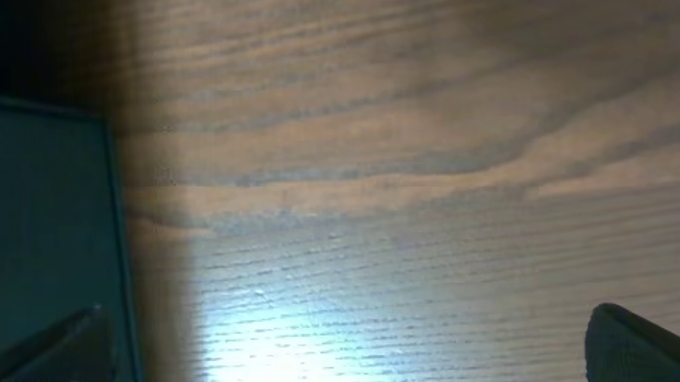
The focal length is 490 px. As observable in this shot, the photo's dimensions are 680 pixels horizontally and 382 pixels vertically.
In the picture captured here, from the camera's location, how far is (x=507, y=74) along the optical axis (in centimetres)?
20.0

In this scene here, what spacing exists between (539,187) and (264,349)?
0.14 m

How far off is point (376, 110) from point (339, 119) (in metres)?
0.02

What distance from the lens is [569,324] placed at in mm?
201

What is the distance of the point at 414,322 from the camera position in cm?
21.4

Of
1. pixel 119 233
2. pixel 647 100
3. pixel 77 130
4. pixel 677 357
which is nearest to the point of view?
pixel 677 357

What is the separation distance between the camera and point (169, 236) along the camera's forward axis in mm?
234

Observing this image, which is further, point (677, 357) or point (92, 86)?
point (92, 86)

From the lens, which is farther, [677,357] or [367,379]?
[367,379]

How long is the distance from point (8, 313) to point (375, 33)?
0.583ft

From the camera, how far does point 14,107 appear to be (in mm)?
183

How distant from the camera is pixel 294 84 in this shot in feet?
0.71

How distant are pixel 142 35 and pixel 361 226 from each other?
13.9 cm

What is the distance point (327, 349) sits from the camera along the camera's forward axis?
0.729 ft

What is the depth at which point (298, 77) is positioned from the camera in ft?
0.71

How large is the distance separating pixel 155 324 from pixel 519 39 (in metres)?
0.21

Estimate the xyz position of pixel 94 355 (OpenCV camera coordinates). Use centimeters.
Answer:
(-4.7, 3.1, 9.4)

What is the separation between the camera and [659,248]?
0.19 meters

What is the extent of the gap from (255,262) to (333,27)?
0.11m

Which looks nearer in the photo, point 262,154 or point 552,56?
point 552,56

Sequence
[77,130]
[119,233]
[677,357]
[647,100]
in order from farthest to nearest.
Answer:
[119,233] → [77,130] → [647,100] → [677,357]

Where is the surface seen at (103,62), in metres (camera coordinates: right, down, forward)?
(-0.117, -0.063, 0.236)

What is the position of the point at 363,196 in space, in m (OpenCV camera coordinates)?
(0.010, 0.002, 0.215)
